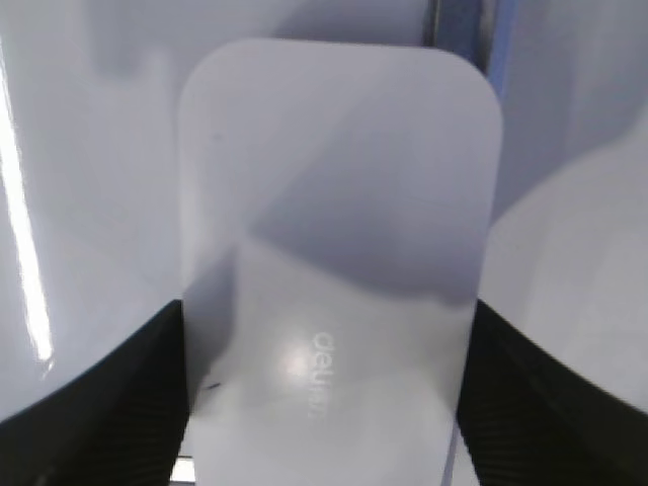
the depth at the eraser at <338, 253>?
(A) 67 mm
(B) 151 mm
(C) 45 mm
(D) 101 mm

D

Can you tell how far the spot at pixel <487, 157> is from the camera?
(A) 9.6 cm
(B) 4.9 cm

A

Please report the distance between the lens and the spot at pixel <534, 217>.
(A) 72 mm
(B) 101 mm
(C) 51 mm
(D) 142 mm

D

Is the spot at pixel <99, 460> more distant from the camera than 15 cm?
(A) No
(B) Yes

A

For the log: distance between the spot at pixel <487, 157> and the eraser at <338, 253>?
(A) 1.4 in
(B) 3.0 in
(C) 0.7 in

A

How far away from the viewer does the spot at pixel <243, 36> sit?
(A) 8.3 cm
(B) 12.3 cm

B

